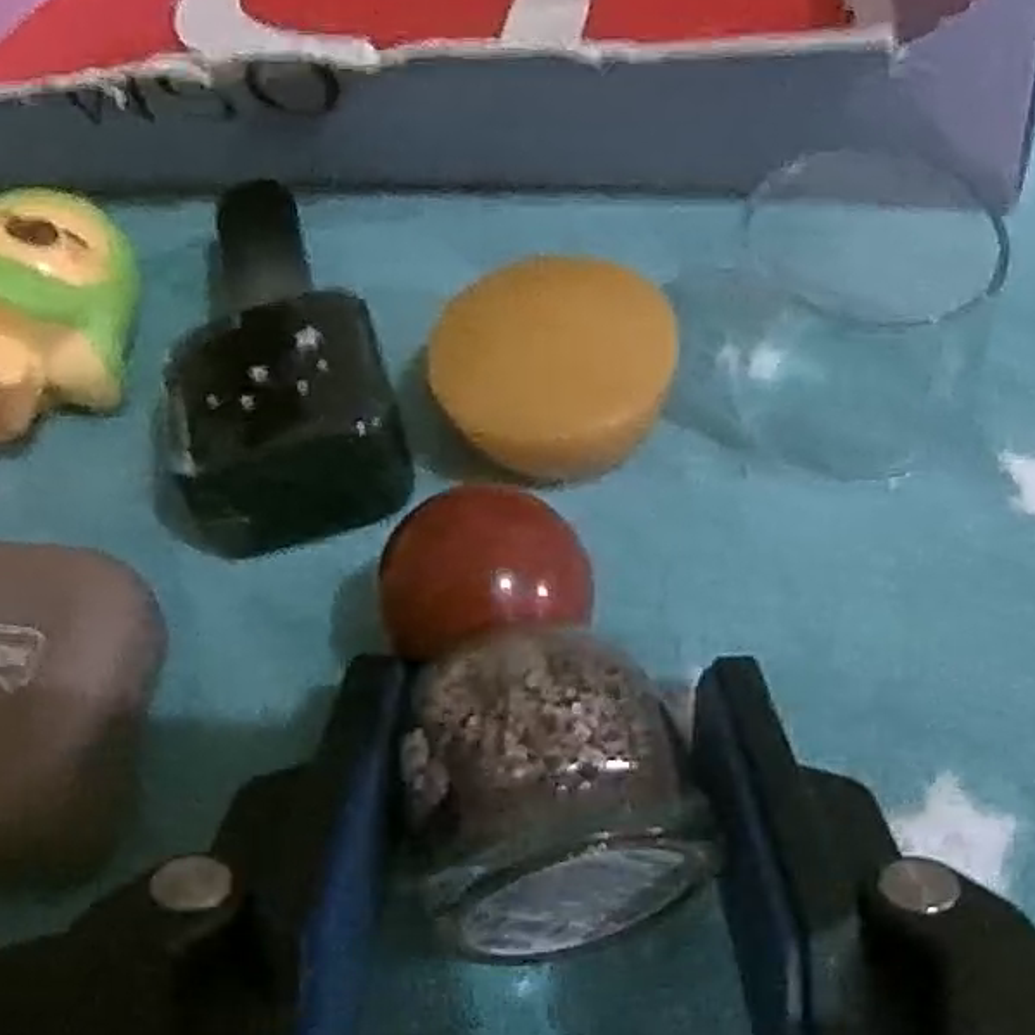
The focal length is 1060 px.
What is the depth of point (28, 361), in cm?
15.8
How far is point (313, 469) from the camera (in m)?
0.15
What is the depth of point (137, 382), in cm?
18.2
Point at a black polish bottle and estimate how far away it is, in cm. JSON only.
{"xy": [279, 415], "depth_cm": 14.6}
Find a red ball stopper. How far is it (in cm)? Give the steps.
Position in the image: (484, 567)
Opposite edges: (377, 590), (580, 541)
Size in the image = √((580 − 377)² + (590 − 541)²) = 209 px
True size ≈ 2.5 cm
Depth = focal length × true size / size in the image = 1060 × 2.5 / 209 = 12.7 cm
